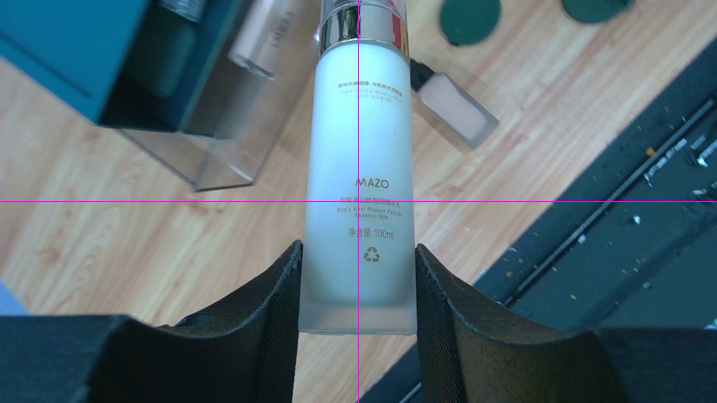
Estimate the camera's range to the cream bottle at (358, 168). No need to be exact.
0.13 m
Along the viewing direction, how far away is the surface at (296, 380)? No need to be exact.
0.41 m
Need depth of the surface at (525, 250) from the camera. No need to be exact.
0.33 m
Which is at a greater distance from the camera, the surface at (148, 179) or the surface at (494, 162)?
The surface at (148, 179)
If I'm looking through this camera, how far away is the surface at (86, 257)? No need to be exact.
0.49 m
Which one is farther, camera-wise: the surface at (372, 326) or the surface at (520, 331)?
The surface at (372, 326)
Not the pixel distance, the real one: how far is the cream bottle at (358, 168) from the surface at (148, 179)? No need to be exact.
0.41 m
